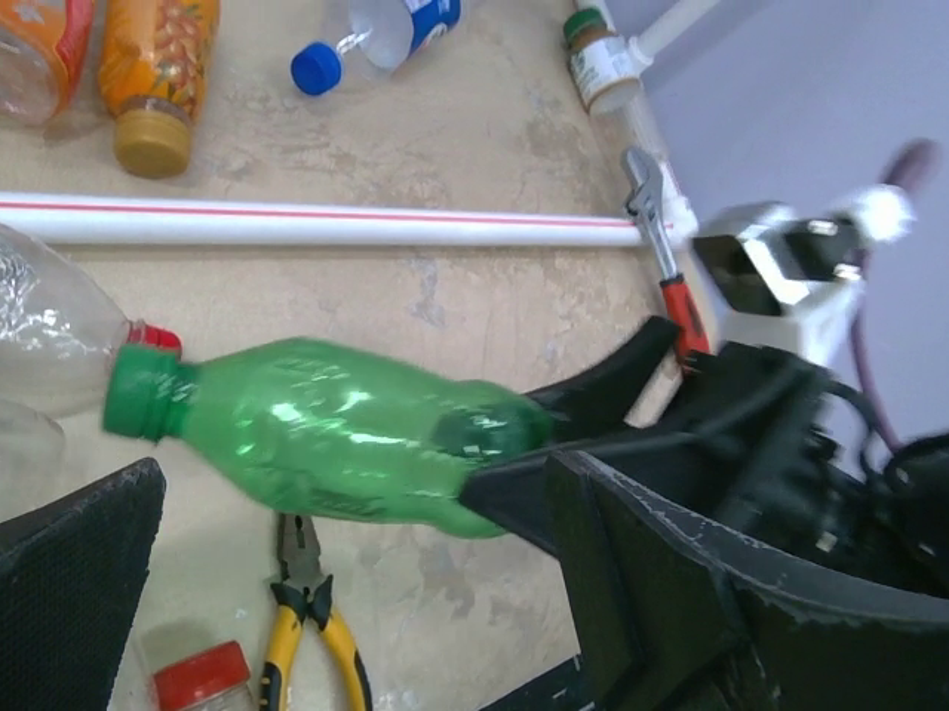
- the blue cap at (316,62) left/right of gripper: left
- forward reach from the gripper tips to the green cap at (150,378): 4.1 cm
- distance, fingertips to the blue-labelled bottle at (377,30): 41.9 cm
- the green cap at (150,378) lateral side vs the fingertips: left
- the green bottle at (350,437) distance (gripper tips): 5.7 cm
